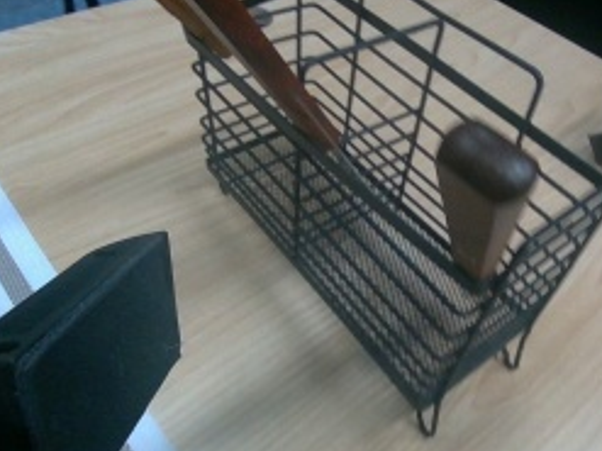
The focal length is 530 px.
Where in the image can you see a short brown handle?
(481, 198)

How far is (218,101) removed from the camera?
1.412 ft

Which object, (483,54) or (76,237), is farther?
(483,54)

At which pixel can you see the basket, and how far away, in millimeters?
(391, 179), 368 millimeters

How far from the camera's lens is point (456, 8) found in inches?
21.30

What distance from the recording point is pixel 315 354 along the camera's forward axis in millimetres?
284

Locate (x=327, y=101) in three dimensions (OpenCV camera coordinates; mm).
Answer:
(23, -101, 433)

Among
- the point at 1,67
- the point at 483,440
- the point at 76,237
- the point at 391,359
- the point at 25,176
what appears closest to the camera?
the point at 483,440

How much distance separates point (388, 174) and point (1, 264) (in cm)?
24.5

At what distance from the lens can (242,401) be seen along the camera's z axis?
268 millimetres

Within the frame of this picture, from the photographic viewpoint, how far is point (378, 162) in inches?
15.06

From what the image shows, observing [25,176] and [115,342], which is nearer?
[115,342]

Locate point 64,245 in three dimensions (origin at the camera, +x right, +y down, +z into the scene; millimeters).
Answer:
(-139, 12, 335)

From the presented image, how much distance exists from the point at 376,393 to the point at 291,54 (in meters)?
0.320

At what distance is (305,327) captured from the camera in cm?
29.5

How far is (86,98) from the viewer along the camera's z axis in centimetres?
42.8

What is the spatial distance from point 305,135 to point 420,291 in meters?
0.143

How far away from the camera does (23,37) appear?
481 mm

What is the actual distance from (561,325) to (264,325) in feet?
0.567
